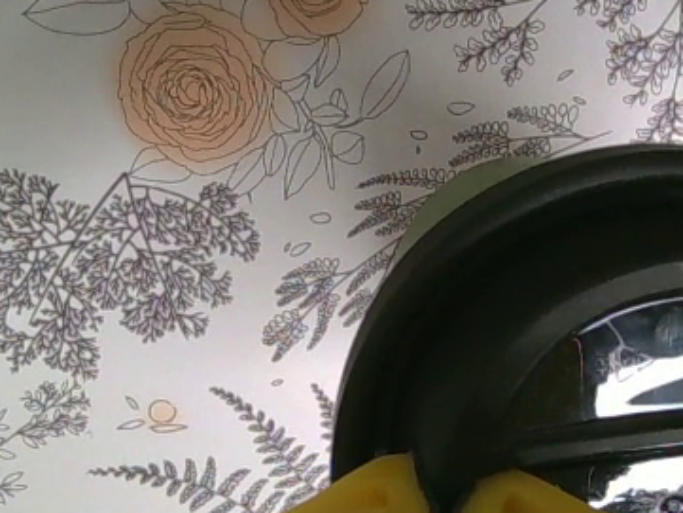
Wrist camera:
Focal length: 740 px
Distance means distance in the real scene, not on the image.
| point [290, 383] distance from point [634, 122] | 0.121 m |
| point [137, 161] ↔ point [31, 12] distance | 0.044 m |
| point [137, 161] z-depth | 0.201 m |
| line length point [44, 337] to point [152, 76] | 0.078 m |
